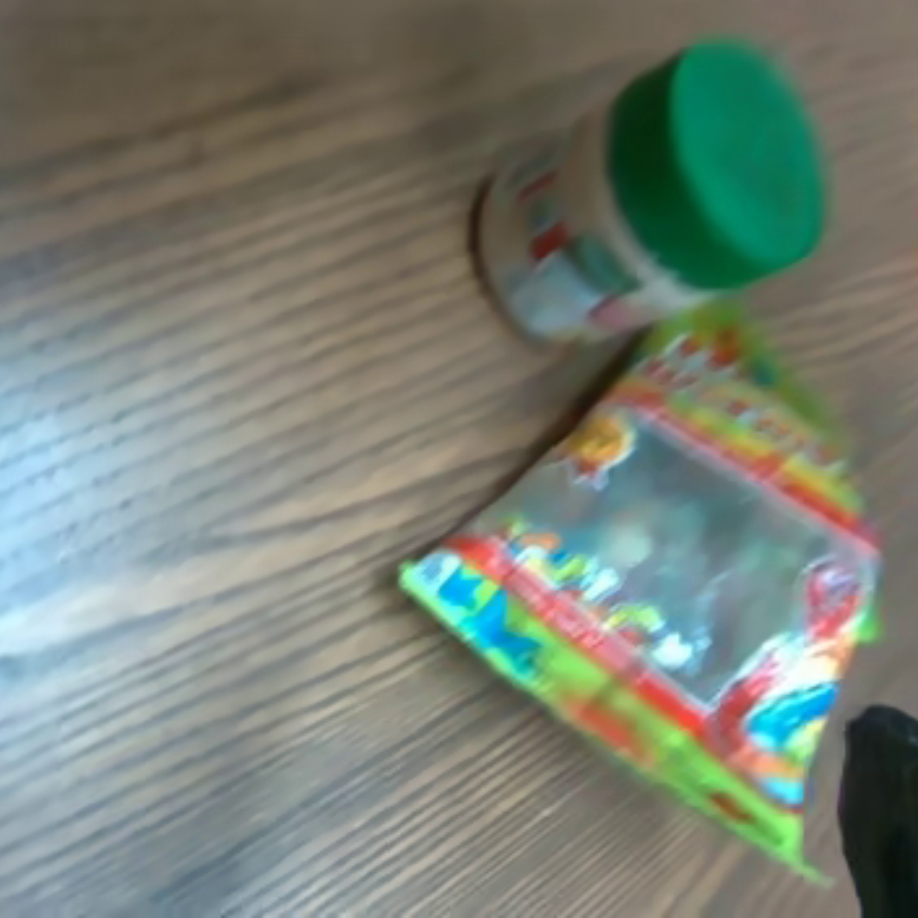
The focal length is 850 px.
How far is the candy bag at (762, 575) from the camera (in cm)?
24.9
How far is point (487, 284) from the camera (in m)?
0.280
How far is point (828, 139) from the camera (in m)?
0.416
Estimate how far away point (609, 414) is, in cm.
26.2
